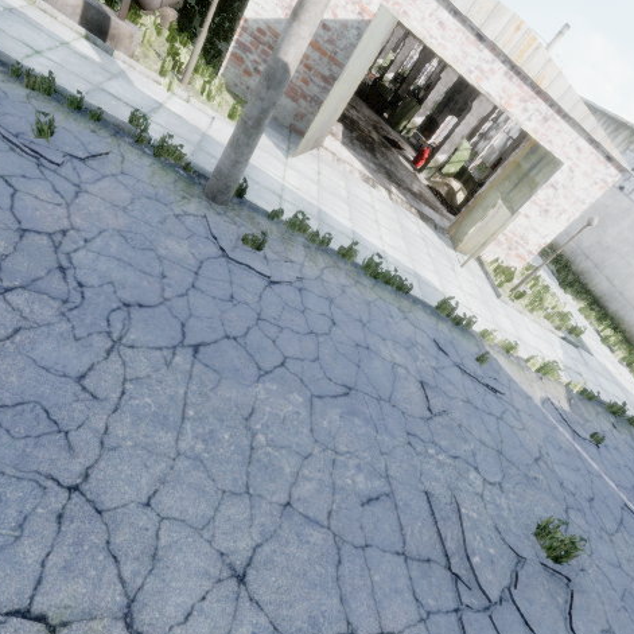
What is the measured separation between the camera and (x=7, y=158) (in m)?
5.80

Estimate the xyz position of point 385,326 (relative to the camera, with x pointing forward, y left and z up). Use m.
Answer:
(8.41, -1.36, -0.21)

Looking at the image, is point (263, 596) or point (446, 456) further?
point (446, 456)

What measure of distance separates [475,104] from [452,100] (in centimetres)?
1213

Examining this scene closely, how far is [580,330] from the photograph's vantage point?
1646 cm

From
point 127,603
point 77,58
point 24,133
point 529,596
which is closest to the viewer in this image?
point 127,603

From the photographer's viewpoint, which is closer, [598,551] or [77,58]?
[598,551]

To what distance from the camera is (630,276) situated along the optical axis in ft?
76.4

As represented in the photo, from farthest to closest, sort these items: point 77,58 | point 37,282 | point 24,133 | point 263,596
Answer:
point 77,58, point 24,133, point 37,282, point 263,596

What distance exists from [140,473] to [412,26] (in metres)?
13.1

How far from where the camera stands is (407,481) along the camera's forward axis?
5713mm

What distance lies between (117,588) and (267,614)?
1267 mm

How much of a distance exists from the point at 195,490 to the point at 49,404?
1.52 meters

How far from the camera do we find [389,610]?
4239 mm

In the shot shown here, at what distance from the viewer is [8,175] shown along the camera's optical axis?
5588 millimetres

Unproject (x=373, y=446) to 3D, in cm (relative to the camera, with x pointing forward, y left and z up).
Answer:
(583, -79, -180)

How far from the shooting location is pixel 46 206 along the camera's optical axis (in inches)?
219

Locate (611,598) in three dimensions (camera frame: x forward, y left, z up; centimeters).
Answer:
(642, -464, -443)

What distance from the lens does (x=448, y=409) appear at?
7.51m

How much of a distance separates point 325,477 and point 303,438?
54 cm

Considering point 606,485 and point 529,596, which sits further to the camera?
point 606,485

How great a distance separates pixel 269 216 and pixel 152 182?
2.31m

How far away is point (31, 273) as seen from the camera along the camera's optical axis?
15.5 ft
